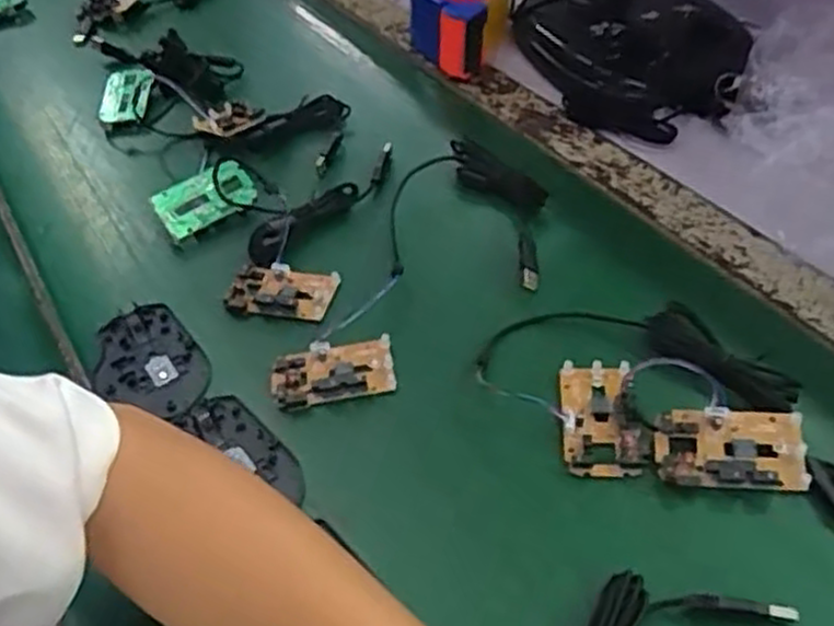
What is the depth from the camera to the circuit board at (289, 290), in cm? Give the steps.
Edge pixels: (228, 288), (333, 299)
Actual size parallel to the image plane ≈ 7.7 cm
Size in the image = √((333 - 228)² + (299 - 288)²) = 106 px
Focal length ≈ 820 px
Distance from the camera = focal length × actual size / size in the image = 820 × 7.7 / 106 = 59.6 cm
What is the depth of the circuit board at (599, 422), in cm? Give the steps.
Edge pixels: (596, 360), (602, 478)
Actual size parallel to the image plane ≈ 7.0 cm
Size in the image = √((602 - 596)² + (478 - 360)²) = 118 px
Distance from the camera = focal length × actual size / size in the image = 820 × 7.0 / 118 = 48.6 cm
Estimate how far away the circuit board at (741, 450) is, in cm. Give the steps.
Edge pixels: (653, 445), (806, 452)
Actual size parallel to the image plane ≈ 8.5 cm
Size in the image = √((806 - 653)² + (452 - 445)²) = 153 px
Distance from the camera = focal length × actual size / size in the image = 820 × 8.5 / 153 = 45.6 cm
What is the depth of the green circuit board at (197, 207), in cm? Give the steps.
Edge pixels: (160, 222), (250, 176)
Actual size parallel to the image plane ≈ 8.0 cm
Size in the image = √((250 - 160)² + (222 - 176)²) = 101 px
Distance from the camera = focal length × actual size / size in the image = 820 × 8.0 / 101 = 65.0 cm
